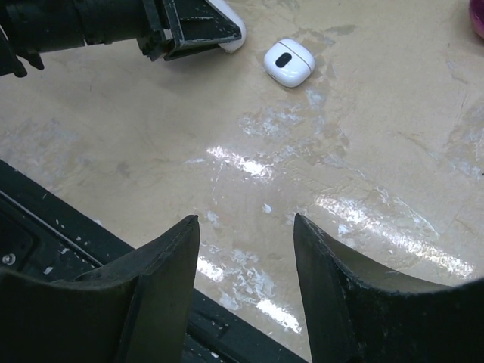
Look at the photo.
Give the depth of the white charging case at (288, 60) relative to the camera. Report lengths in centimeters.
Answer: 31cm
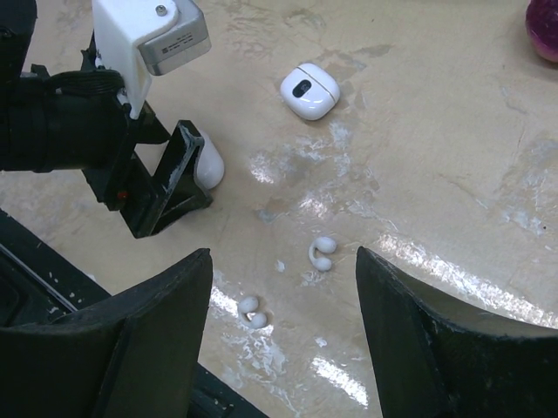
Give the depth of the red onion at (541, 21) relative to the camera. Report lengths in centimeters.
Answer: 25cm
